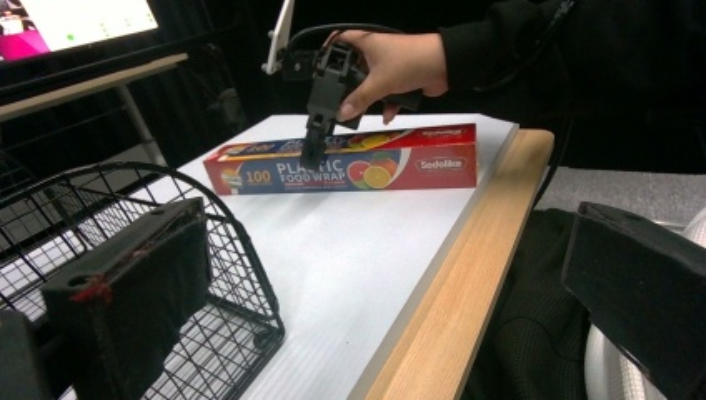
### Looking at this photo, would you say pixel (35, 252) is nearer to the camera than pixel (625, 307)?
No.

### Is pixel (473, 355) set back farther from the camera than the box seen at (383, 167)?
No.

### What distance is pixel (312, 150) from the camera at? Give it in centimeters. Digits only.
39.0

### depth of pixel (322, 210)
Give it in centimeters. Digits only.
40.1

### I need to know if pixel (458, 120) is closer than 30 centimetres to the camera.
No.

### Pixel (610, 270) — depth? Give it in centimeters. Digits only.
7.3

